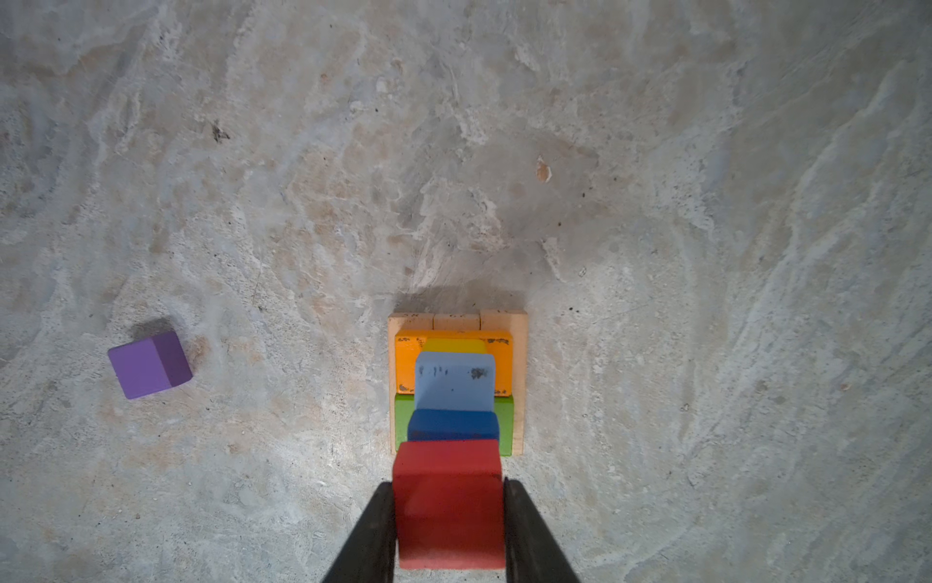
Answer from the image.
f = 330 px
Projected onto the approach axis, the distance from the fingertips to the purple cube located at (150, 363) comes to 9.4 cm.
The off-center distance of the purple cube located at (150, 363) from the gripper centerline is 16.7 cm left.
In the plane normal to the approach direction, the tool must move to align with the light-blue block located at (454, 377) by 0.3 cm right and 1.6 cm up.
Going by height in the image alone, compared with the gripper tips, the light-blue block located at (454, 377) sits higher.
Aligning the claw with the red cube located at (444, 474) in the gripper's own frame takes 0.0 cm left and 1.1 cm up.
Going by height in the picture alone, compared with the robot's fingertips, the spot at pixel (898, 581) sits lower.
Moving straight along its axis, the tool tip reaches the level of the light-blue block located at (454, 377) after 3.3 cm.
